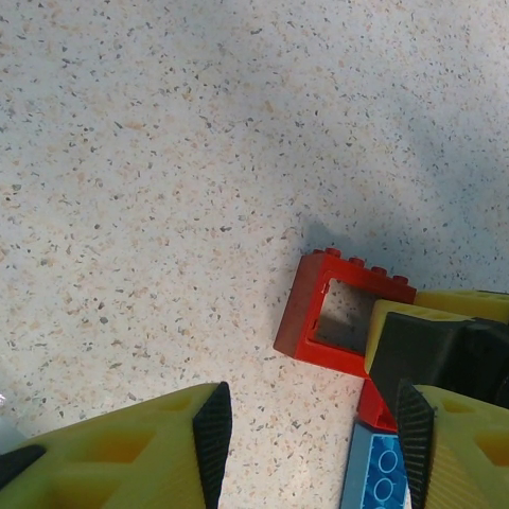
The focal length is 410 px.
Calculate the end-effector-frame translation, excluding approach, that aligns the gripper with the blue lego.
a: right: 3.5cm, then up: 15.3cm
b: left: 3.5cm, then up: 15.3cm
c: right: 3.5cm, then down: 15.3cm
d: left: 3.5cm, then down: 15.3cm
c
